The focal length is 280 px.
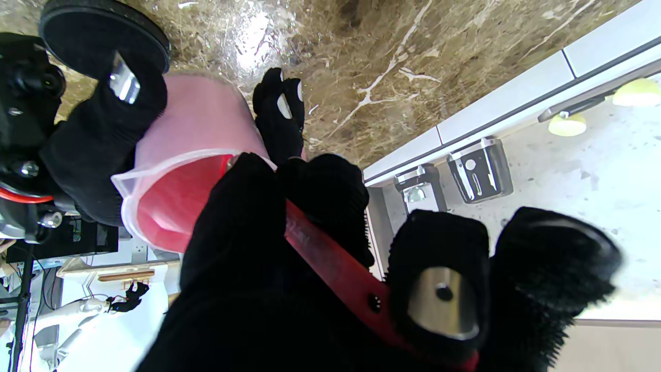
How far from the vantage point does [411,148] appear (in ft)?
2.089

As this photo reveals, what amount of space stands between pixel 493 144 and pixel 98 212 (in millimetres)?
559

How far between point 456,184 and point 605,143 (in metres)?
0.244

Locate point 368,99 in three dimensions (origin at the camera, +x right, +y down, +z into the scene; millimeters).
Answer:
(50, -130, 404)

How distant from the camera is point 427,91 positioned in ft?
1.363

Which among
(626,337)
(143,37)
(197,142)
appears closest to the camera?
(197,142)

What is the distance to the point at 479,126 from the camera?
0.523 meters

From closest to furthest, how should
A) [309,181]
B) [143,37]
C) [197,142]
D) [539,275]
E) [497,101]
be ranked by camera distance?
1. [539,275]
2. [309,181]
3. [197,142]
4. [143,37]
5. [497,101]

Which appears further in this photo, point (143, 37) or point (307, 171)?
point (143, 37)

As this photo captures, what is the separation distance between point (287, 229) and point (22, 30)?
0.303 metres

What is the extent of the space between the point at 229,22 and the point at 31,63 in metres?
0.143

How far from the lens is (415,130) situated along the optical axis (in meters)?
0.542

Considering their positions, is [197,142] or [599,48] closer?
[197,142]

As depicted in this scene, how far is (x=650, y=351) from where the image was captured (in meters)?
0.341

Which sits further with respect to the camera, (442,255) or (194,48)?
(194,48)

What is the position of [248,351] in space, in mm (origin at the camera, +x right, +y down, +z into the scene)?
(-15, 28, 49)

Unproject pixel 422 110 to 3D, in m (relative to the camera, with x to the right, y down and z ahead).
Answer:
(0.146, -0.133, 0.469)

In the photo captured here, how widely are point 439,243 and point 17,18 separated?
1.088 feet

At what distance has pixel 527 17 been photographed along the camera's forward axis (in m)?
0.312

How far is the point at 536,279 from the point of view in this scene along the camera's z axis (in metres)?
0.062

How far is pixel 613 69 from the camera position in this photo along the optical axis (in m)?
0.362

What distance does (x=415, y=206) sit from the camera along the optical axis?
68.7 cm

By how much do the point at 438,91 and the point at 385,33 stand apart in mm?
167
